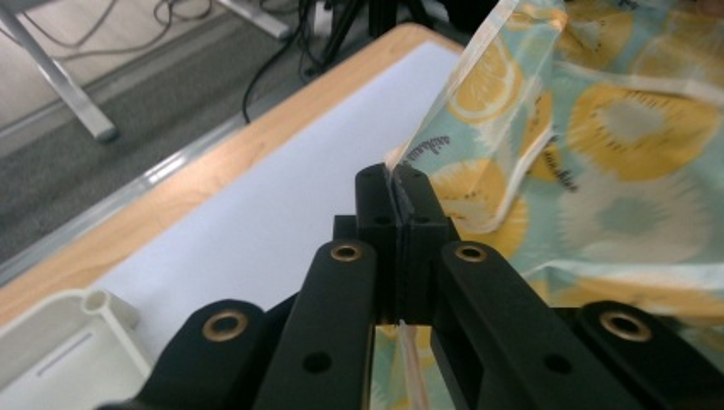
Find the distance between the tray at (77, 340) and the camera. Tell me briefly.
Roughly 24.6 cm.

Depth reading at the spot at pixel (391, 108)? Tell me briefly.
37.0 cm or so.

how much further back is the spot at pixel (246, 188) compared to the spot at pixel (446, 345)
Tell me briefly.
Estimated 24.1 cm.

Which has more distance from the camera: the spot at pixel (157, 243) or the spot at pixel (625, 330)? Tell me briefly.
It would be the spot at pixel (157, 243).

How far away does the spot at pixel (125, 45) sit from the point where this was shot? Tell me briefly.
It's 147.7 cm away.

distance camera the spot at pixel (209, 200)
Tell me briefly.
Approximately 31.1 cm.

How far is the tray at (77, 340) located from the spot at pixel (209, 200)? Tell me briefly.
The distance is about 13.0 cm.

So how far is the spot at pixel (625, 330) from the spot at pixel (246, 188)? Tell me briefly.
I get 29.7 cm.

